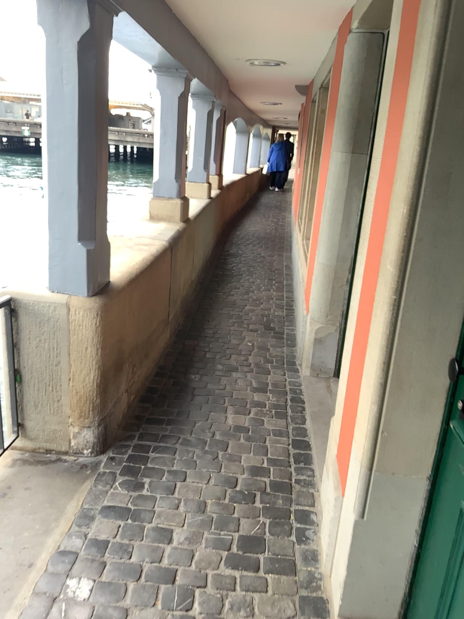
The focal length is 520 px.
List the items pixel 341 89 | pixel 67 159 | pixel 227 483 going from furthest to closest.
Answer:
1. pixel 341 89
2. pixel 227 483
3. pixel 67 159

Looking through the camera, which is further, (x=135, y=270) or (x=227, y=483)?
(x=135, y=270)

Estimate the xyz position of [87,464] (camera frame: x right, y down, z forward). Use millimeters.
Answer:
(-634, 711, 2277)

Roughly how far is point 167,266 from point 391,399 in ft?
7.41

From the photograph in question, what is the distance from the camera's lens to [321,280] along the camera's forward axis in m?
3.10

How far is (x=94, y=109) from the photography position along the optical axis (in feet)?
6.41

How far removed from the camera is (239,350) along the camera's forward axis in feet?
11.9

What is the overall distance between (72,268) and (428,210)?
1427mm

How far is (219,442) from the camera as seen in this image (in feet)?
8.23

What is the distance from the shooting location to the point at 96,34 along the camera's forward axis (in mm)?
2029

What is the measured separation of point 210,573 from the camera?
174 cm

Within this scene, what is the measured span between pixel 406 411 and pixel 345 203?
5.83 feet

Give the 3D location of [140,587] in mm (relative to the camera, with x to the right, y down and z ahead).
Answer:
(-294, 921, 1673)

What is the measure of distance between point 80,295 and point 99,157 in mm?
552

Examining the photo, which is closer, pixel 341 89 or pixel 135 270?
pixel 135 270

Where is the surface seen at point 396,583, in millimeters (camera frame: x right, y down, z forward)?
(472, 800, 1478)

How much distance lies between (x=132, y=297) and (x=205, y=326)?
147 centimetres

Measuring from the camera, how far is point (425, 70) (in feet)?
3.98

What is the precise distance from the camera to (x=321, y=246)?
3.14 meters

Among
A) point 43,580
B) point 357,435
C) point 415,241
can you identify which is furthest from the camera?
point 43,580

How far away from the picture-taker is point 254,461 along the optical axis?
7.77 ft

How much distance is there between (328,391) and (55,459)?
1509 millimetres
